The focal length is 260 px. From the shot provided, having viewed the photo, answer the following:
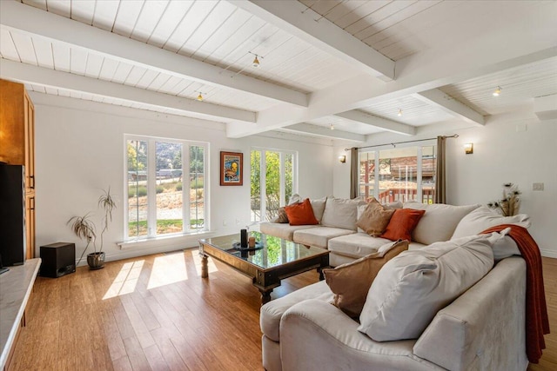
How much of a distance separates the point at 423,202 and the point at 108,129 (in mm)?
6317

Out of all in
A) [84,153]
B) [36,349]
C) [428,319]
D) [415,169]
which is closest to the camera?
[428,319]

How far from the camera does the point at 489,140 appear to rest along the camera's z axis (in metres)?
4.88

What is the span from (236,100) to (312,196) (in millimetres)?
3922

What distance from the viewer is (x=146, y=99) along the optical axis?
3418 mm

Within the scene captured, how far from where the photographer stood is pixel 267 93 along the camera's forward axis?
3.14 metres

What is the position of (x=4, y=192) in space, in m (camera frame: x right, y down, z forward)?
(-2.35, 0.06, 2.23)

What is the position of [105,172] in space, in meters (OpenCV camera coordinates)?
(-2.71, -0.20, 4.07)

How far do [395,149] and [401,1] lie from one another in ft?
16.5

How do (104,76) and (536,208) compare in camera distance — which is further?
(536,208)

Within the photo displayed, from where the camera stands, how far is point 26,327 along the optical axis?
221 cm

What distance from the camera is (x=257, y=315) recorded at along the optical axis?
2.43m

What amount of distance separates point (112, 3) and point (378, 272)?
2.39 metres

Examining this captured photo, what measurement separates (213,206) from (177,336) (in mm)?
3247

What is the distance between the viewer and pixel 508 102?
402 centimetres

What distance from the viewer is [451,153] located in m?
5.37

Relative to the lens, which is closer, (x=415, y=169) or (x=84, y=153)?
(x=84, y=153)

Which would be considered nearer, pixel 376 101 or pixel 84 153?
pixel 376 101

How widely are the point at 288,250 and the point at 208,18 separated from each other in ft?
7.72

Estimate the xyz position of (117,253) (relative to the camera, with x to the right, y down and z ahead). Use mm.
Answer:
(-2583, 1086, 4152)

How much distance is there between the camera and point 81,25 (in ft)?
6.50

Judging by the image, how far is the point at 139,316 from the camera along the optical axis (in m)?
2.41

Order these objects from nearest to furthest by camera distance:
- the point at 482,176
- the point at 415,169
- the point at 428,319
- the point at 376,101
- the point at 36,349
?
1. the point at 428,319
2. the point at 36,349
3. the point at 376,101
4. the point at 482,176
5. the point at 415,169
